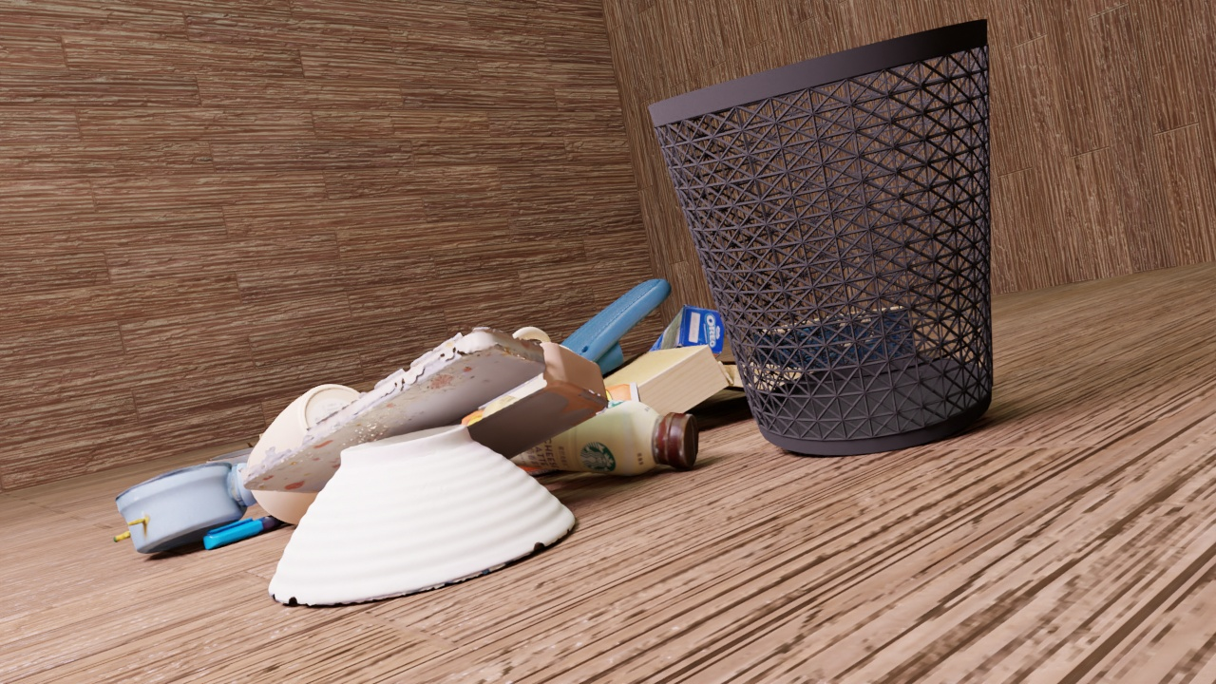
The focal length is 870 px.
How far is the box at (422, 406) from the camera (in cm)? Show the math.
Edge pixels: (253, 490), (551, 343)
Real span ≈ 22.3 cm
Apparent span = √((551 - 253)² + (490 - 343)²) = 332 px
Distance = focal length × real span / apparent span = 870 × 22.3 / 332 = 58.4 cm
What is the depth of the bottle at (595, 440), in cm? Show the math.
Edge pixels: (512, 457), (696, 456)
Real span ≈ 13.9 cm
Apparent span = √((696 - 512)² + (457 - 456)²) = 184 px
Distance = focal length × real span / apparent span = 870 × 13.9 / 184 = 65.7 cm
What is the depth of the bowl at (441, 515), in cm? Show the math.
Edge pixels: (269, 584), (574, 515)
Real span ≈ 18.4 cm
Apparent span = √((574 - 269)² + (584 - 515)²) = 313 px
Distance = focal length × real span / apparent span = 870 × 18.4 / 313 = 51.1 cm
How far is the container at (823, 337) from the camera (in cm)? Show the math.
Edge pixels: (752, 357), (913, 329)
Real span ≈ 21.0 cm
Apparent span = √((913 - 752)² + (357 - 329)²) = 163 px
Distance = focal length × real span / apparent span = 870 × 21.0 / 163 = 112.1 cm
